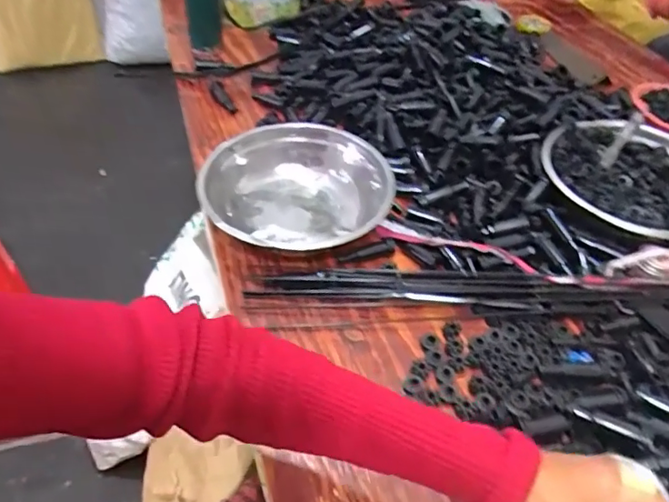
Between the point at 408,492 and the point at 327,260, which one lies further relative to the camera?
the point at 327,260

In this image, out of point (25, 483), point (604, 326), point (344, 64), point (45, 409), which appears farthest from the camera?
point (25, 483)

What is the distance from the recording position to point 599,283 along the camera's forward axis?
0.585 meters

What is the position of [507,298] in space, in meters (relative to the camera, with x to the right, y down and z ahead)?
(0.182, 0.050, 0.577)

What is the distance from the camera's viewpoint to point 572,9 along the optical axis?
1.292 meters

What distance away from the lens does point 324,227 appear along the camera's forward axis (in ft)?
2.171

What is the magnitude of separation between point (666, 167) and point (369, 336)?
50.3cm

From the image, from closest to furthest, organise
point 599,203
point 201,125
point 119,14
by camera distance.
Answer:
point 599,203 < point 201,125 < point 119,14

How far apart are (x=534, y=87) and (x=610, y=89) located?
0.829 ft

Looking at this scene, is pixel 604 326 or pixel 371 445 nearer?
pixel 371 445

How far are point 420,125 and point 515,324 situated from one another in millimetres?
332

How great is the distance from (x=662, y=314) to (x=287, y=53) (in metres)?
0.719

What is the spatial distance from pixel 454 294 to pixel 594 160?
29.3 cm

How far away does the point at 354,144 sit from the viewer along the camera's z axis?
683mm

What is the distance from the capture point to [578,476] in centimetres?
31.8

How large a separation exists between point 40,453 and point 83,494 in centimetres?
14.4

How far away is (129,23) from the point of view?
96.80 inches

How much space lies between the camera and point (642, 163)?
2.524ft

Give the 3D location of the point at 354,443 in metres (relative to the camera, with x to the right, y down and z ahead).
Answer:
(0.013, 0.125, 0.353)

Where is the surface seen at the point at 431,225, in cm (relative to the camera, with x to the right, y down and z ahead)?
(11.8, -3.1, 66.8)

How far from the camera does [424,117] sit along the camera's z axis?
30.67 inches

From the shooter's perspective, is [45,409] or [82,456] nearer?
[45,409]

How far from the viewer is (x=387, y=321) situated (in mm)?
579
